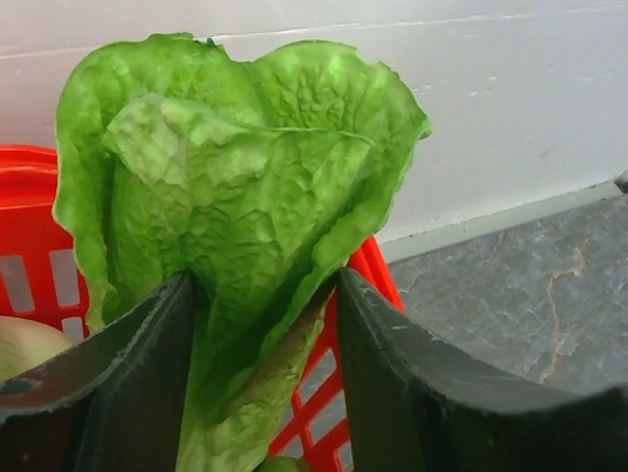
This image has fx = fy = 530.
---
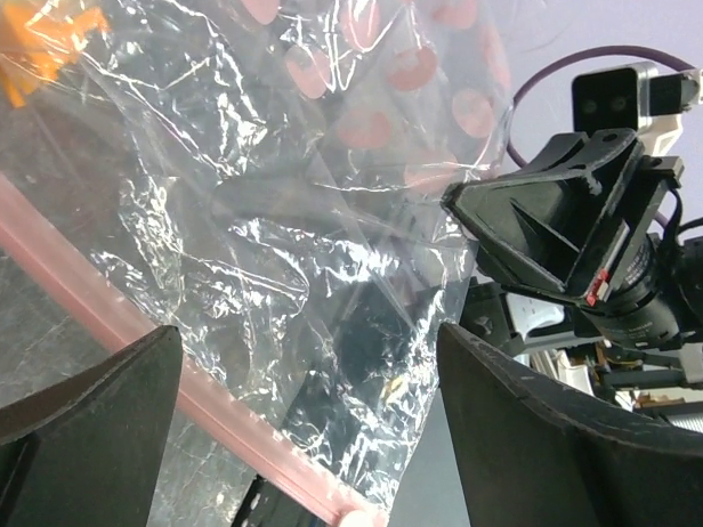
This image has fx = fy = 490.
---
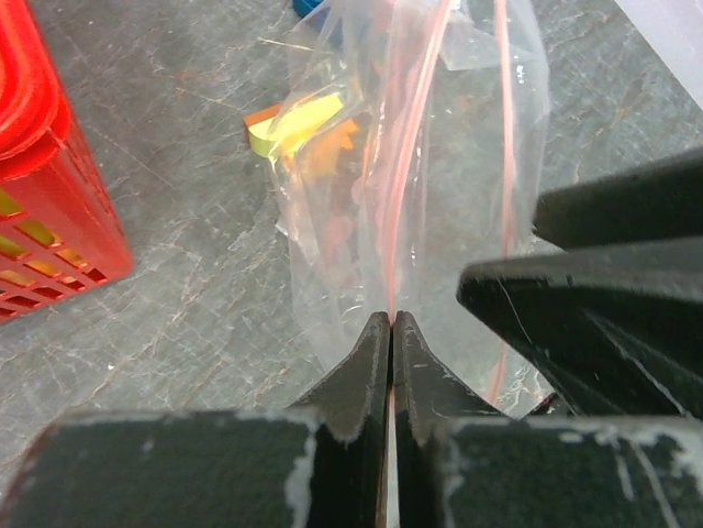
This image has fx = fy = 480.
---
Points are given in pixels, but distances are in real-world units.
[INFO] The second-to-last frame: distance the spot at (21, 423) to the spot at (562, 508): 8.2 cm
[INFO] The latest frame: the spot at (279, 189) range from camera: 40.2 cm
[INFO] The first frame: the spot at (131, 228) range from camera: 12.5 cm
